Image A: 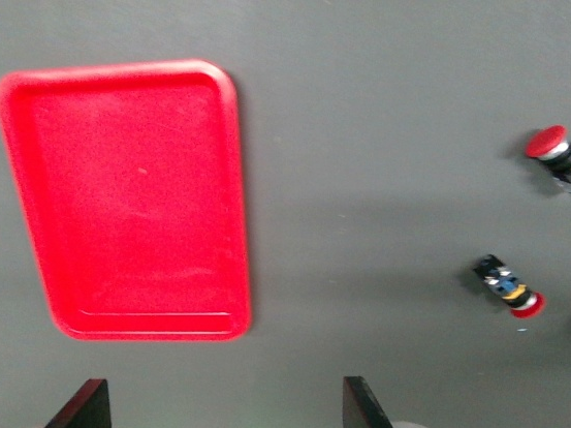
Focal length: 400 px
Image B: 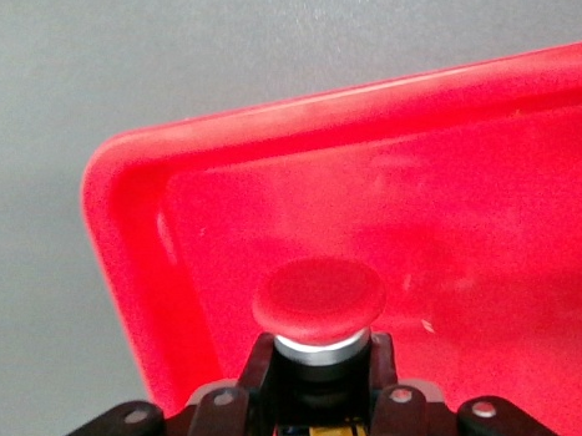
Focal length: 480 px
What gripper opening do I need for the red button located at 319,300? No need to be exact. It measures about 4cm.
